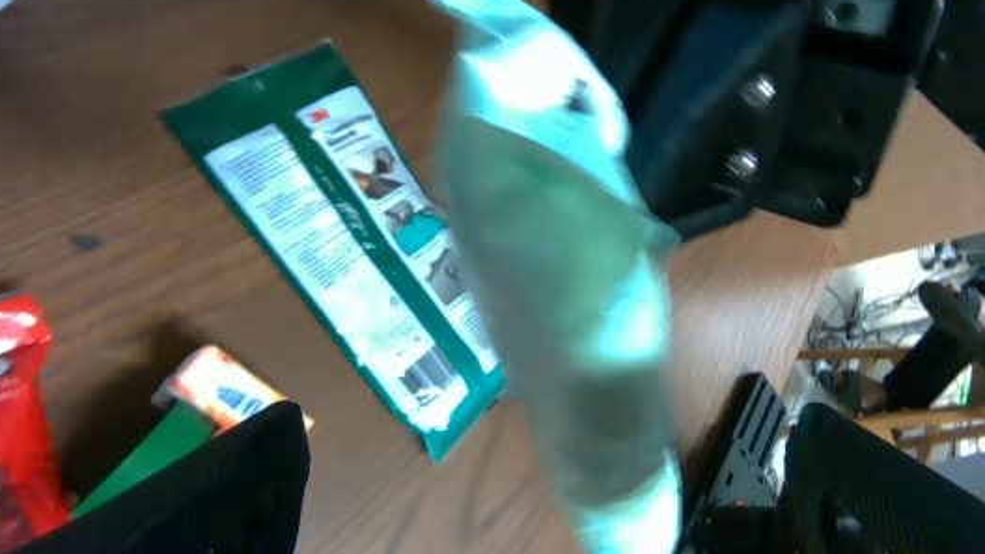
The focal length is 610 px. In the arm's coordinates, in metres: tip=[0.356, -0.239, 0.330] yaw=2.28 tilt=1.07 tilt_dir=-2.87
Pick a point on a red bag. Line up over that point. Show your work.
Red bag: pixel (2, 491)
Where the gripper would land: (169, 491)
Offset right in the image ≈ -0.071 m
Offset up in the image ≈ -0.003 m
Image right, in the arm's axes = (cos(yaw), sin(yaw)) = (cos(2.28), sin(2.28)) = (-0.651, 0.759)
Image up, in the arm's axes = (-sin(yaw), cos(yaw)) = (-0.759, -0.651)
Move = offset right · image right + offset up · image up = -0.071 · (-0.651, 0.759) + (-0.003) · (-0.759, -0.651) = (0.048, -0.052) m
Target = tip + move = (0.356, -0.239) + (0.048, -0.052) = (0.404, -0.291) m
Distance to move = √(0.048² + (-0.052)²) = 0.071 m
Lined up before moving (within 0.02 m)? 0.071 ≥ 0.02, so no
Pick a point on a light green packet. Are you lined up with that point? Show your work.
Light green packet: pixel (284, 137)
Where the gripper would land: (169, 491)
Offset right in the image ≈ 0.014 m
Offset up in the image ≈ 0.232 m
Image right, in the arm's axes = (cos(yaw), sin(yaw)) = (cos(2.28), sin(2.28)) = (-0.651, 0.759)
Image up, in the arm's axes = (-sin(yaw), cos(yaw)) = (-0.759, -0.651)
Move = offset right · image right + offset up · image up = 0.014 · (-0.651, 0.759) + 0.232 · (-0.759, -0.651) = (-0.185, -0.140) m
Target = tip + move = (0.356, -0.239) + (-0.185, -0.140) = (0.171, -0.379) m
Distance to move = √((-0.185)² + (-0.140)²) = 0.232 m
Lined up (within 0.02 m)? 0.232 ≥ 0.02, so no
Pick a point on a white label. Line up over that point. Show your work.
White label: pixel (260, 170)
Where the gripper would land: (169, 491)
Offset right in the image ≈ 0.004 m
Offset up in the image ≈ 0.202 m
Image right, in the arm's axes = (cos(yaw), sin(yaw)) = (cos(2.28), sin(2.28)) = (-0.651, 0.759)
Image up, in the arm's axes = (-sin(yaw), cos(yaw)) = (-0.759, -0.651)
Move = offset right · image right + offset up · image up = 0.004 · (-0.651, 0.759) + 0.202 · (-0.759, -0.651) = (-0.156, -0.128) m
Target = tip + move = (0.356, -0.239) + (-0.156, -0.128) = (0.200, -0.367) m
Distance to move = √((-0.156)² + (-0.128)²) = 0.202 m
Lined up before moving (within 0.02 m)? 0.202 ≥ 0.02, so no
